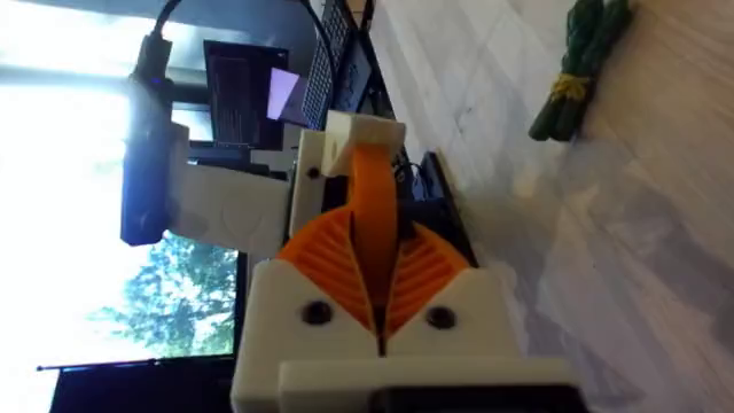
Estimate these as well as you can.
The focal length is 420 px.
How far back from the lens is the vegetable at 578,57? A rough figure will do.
0.3 metres.

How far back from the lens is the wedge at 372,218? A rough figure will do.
0.2 metres.

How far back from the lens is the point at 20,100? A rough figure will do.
3.0 metres.

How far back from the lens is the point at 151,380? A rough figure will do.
1.6 metres.

